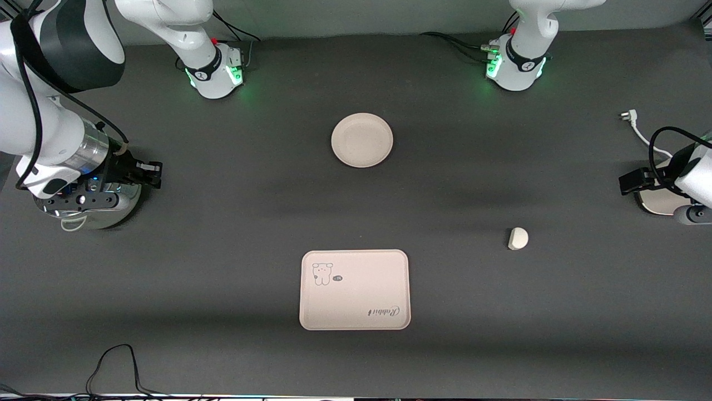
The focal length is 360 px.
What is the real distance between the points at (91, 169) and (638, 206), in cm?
133.3
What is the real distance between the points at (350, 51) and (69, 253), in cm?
111.4
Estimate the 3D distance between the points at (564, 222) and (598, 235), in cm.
9.5
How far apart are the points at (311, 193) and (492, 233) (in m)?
0.553
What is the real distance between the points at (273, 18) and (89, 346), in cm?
117.3
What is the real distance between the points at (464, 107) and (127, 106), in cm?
116.6
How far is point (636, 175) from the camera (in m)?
0.606
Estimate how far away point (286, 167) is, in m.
1.165
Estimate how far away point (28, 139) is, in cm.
44.8
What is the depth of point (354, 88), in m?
1.245
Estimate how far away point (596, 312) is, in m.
0.968
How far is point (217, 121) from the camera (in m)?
1.235
